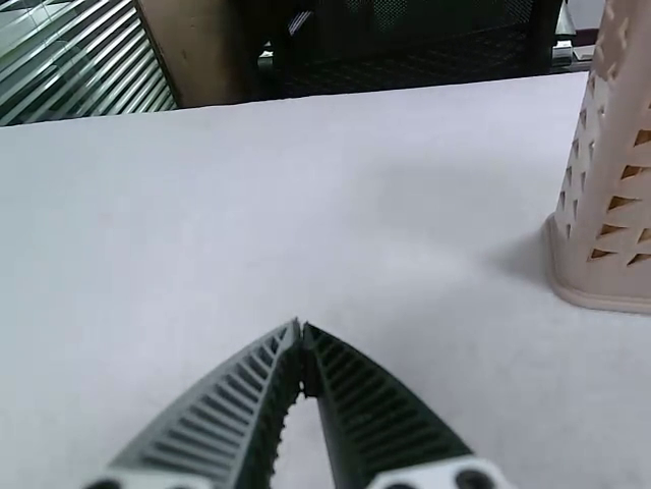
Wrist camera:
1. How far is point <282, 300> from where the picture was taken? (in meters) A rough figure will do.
0.29 meters
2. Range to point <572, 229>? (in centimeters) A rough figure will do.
23 centimeters
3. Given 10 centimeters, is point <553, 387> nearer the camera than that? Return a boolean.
False
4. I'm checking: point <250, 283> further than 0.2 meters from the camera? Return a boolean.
True
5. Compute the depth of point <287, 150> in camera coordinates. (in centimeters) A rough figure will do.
41 centimeters
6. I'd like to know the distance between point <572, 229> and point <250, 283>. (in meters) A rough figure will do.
0.19 meters
